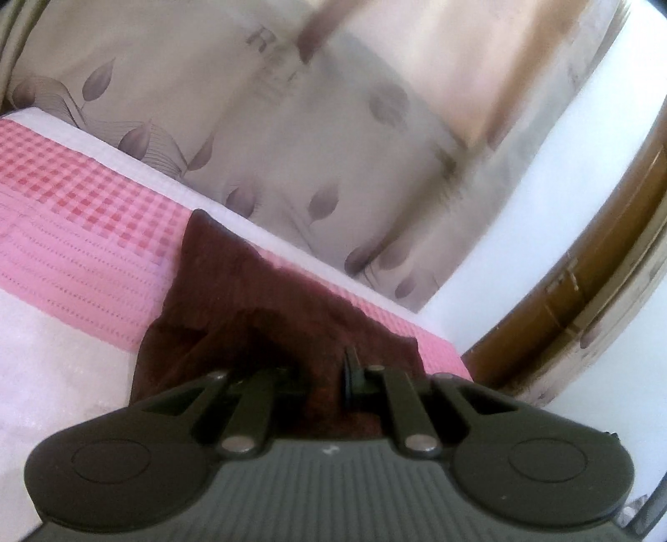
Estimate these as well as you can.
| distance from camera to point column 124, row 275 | 11.3 inches. |
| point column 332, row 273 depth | 25.2 inches. |
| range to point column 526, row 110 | 19.1 inches. |
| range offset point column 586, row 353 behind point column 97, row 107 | 26.2 inches. |
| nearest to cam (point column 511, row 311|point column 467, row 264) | Point column 467, row 264. |
